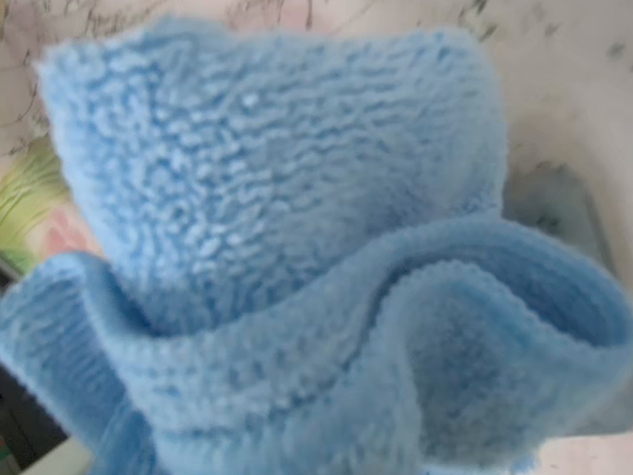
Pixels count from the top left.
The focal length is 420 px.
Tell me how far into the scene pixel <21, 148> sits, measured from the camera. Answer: 0.283 metres.
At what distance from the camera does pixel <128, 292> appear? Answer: 0.057 metres.
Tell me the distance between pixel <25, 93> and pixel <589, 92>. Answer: 0.297 metres.
